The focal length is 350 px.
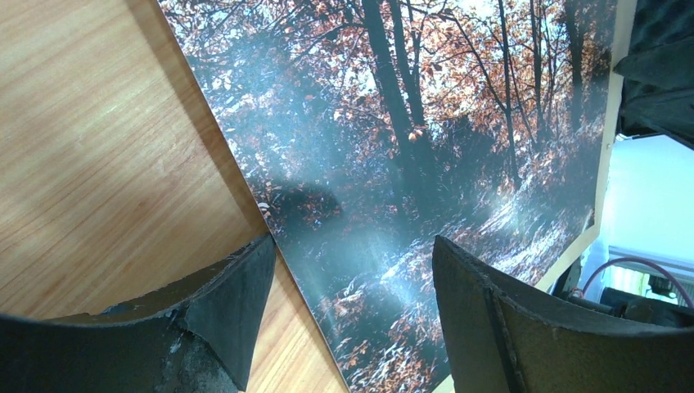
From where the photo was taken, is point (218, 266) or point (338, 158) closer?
point (218, 266)

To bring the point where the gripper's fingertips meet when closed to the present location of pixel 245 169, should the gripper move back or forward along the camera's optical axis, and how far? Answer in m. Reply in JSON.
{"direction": "back", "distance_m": 0.019}

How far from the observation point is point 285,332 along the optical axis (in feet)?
0.548

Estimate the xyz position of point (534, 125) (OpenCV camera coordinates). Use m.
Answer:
(0.126, -0.052, 0.245)

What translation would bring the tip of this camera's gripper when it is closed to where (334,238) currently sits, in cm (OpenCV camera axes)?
(-0.7, 0.1, 1.6)

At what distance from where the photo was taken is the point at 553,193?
0.294 meters

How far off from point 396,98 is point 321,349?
0.435 feet

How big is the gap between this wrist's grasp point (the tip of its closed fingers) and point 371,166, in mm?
38

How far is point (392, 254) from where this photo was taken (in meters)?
0.194

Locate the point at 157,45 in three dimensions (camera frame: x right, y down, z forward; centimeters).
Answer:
(-6.1, -4.8, 10.9)

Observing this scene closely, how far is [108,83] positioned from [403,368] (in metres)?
0.223

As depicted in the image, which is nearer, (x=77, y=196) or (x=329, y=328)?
(x=77, y=196)

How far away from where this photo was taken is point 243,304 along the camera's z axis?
0.359 ft

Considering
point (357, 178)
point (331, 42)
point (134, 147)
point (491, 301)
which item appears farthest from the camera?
point (357, 178)

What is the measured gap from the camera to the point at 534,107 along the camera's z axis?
237 millimetres

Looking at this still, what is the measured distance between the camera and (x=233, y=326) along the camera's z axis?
3.95 inches

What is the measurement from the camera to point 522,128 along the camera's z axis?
236 millimetres

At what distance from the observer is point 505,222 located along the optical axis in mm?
260

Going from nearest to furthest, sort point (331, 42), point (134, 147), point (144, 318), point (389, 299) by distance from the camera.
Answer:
point (144, 318) < point (134, 147) < point (331, 42) < point (389, 299)

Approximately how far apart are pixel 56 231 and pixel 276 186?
0.227 feet

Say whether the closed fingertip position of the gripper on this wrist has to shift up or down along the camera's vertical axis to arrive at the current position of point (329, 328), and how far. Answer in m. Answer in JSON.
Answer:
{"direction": "down", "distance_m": 0.048}

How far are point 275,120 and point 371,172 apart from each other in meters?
0.054

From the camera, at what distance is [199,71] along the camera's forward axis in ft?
0.369

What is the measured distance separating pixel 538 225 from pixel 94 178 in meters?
0.302

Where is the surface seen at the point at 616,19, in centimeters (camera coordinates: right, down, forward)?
(19.8, -13.6, 26.4)

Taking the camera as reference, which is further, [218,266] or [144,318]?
[218,266]

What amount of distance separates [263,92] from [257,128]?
1.3cm
